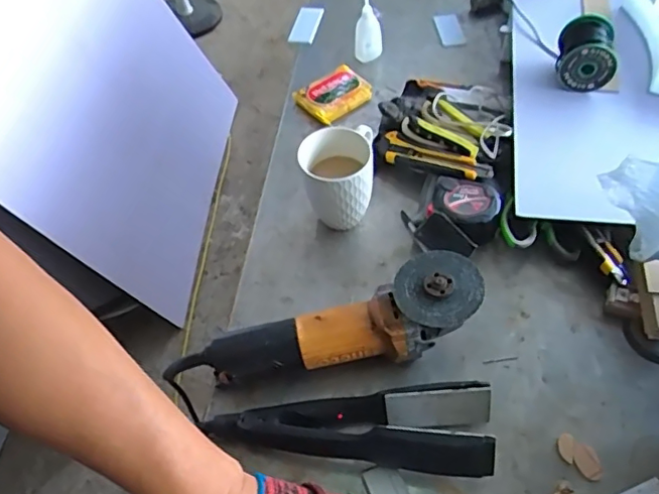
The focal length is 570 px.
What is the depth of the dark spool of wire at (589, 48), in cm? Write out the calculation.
Edge pixels: (585, 13), (585, 92)
Actual size ≈ 10.4 cm
Apparent size = 92 - 13 = 79 px
Distance = focal length * actual size / apparent size = 570 * 10.4 / 79 = 75.0 cm
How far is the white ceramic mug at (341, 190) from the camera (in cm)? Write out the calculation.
Edge pixels: (335, 126), (335, 230)
Actual size ≈ 12.6 cm
Apparent size = 230 - 126 = 104 px
Distance = focal length * actual size / apparent size = 570 * 12.6 / 104 = 69.1 cm
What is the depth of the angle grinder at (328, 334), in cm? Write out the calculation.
Edge pixels: (168, 382), (469, 258)
Actual size ≈ 34.0 cm
Apparent size = sqrt((469 - 168)^2 + (382 - 258)^2) = 326 px
Distance = focal length * actual size / apparent size = 570 * 34.0 / 326 = 59.4 cm
